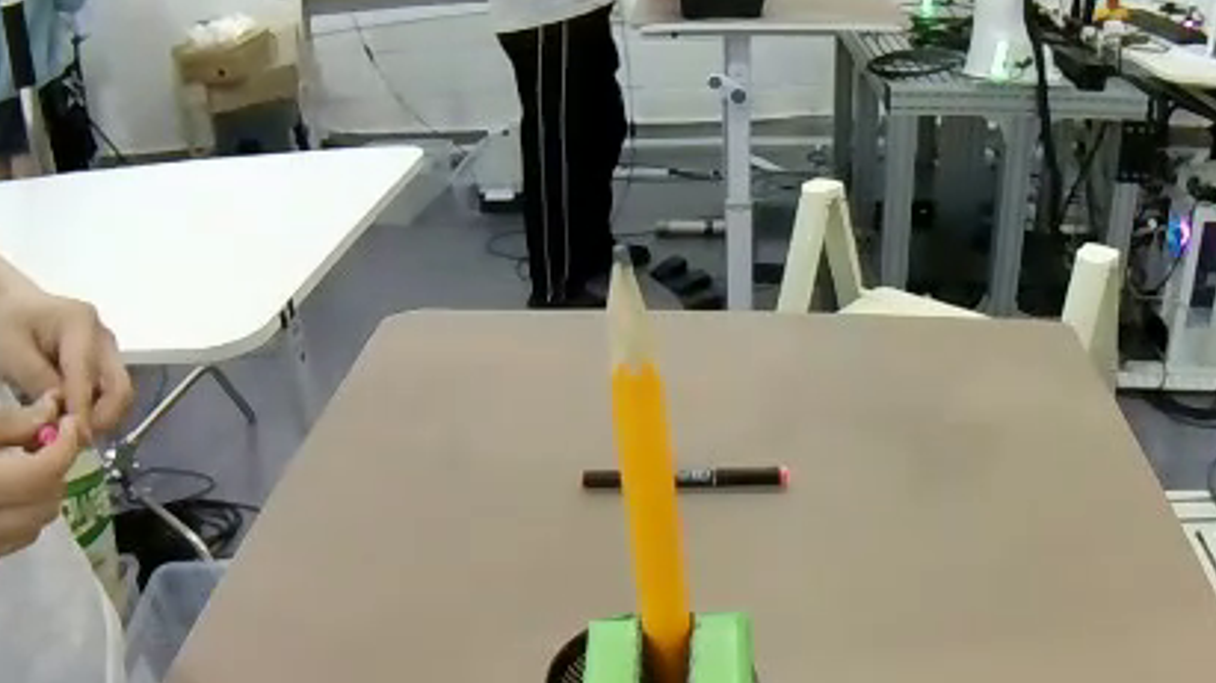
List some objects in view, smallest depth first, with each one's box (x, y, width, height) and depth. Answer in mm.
white chair: [775, 180, 343, 204], 1372 mm
cardboard box: [172, 30, 106, 59], 3775 mm
cardboard box: [204, 62, 95, 53], 3892 mm

